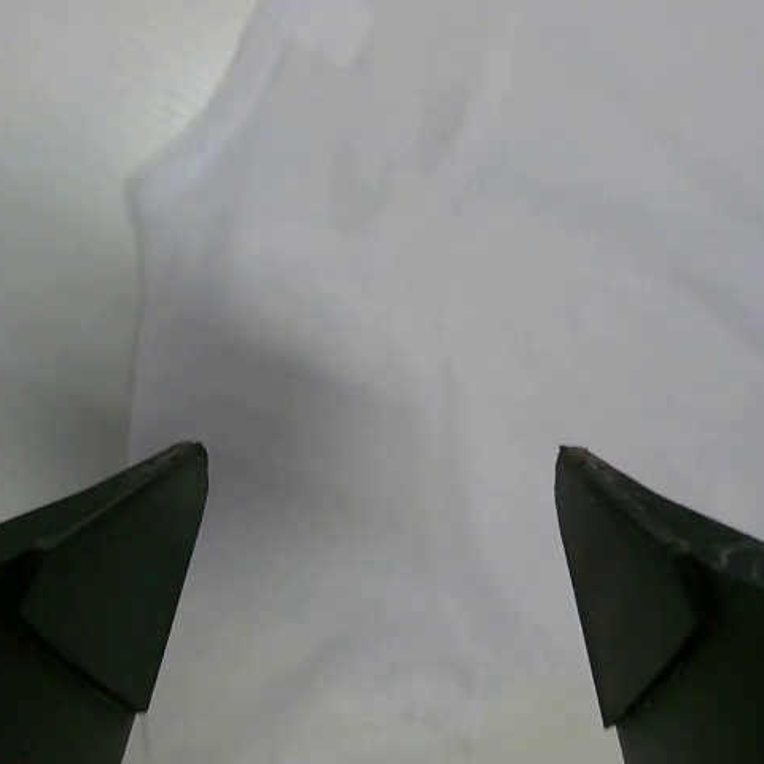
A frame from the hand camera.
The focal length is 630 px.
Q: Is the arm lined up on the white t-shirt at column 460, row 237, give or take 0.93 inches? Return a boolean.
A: false
